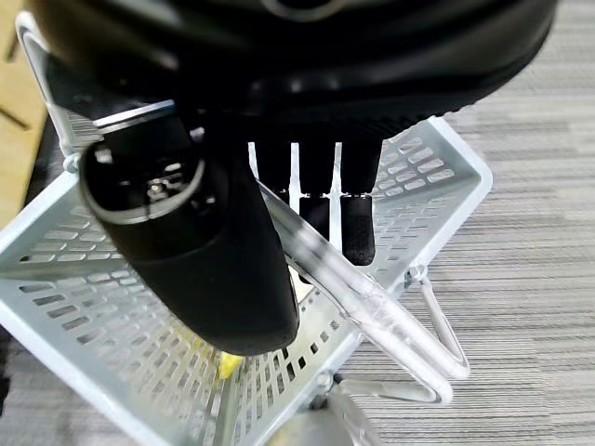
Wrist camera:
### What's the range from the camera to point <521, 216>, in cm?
roughly 63.8 cm

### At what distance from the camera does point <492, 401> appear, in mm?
roughly 527 mm

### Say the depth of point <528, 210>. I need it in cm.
roughly 64.2 cm

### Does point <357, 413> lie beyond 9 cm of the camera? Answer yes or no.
yes

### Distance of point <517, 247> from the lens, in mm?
roughly 617 mm

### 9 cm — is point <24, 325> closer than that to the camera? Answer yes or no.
no

